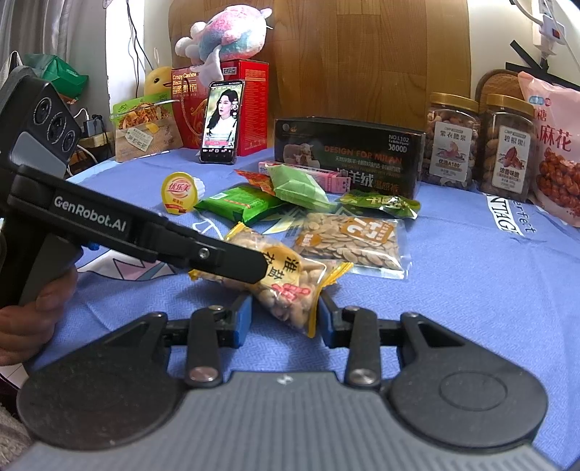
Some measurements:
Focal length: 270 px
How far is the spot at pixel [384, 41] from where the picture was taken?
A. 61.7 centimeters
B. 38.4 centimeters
B
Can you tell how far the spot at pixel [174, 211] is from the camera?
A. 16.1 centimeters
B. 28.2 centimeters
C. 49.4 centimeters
B
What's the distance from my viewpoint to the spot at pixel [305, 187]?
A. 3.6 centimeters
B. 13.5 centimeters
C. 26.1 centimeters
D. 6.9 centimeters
C
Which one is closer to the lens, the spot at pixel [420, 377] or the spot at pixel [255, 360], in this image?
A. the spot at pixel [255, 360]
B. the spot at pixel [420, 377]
B
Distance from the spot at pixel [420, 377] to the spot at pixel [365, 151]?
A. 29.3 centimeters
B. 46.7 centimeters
A
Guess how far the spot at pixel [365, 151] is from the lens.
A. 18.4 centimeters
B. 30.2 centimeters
B
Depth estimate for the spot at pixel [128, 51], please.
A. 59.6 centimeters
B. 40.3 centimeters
A
